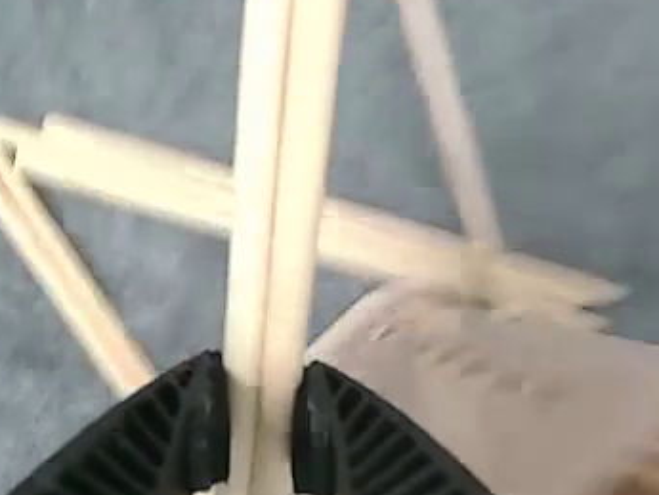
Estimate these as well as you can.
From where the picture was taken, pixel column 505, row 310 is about 28.1 cm away.
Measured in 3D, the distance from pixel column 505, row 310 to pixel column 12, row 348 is 15.2 cm.
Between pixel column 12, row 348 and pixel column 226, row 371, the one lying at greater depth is pixel column 12, row 348.
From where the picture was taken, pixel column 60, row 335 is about 25.1 cm away.
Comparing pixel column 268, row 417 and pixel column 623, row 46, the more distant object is pixel column 623, row 46.
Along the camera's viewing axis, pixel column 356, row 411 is 12.2 cm out.
